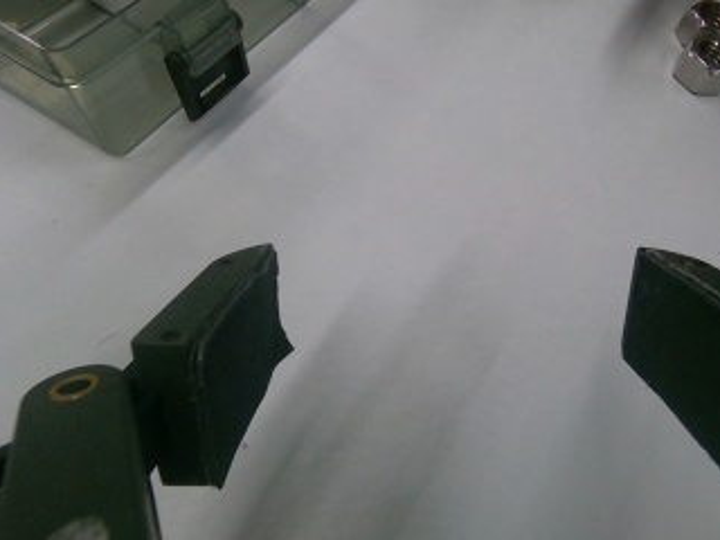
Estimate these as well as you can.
<question>Kindly provide the distance between the spot at <255, 484> and the spot at <428, 241>. Report lengths in m.</question>
<answer>0.083 metres</answer>
<question>Determine whether the spot at <428, 241> is positioned farther from the camera than the spot at <682, 381>. Write 1 for yes and 0 for no.</question>
<answer>1</answer>
<question>Which is nearer to us in this shot, the spot at <199, 444> or the spot at <604, 156>?</question>
<answer>The spot at <199, 444></answer>
<question>Tell me which of the spot at <104, 93> and the spot at <291, 23> sits nearer to the lens.</question>
<answer>The spot at <104, 93></answer>
<question>How far back from the lens is the spot at <255, 484>? Report lengths in m.</question>
<answer>0.120 metres</answer>
<question>How distant is the spot at <104, 93> from the spot at <199, 444>? Report lengths in m.</question>
<answer>0.111 metres</answer>
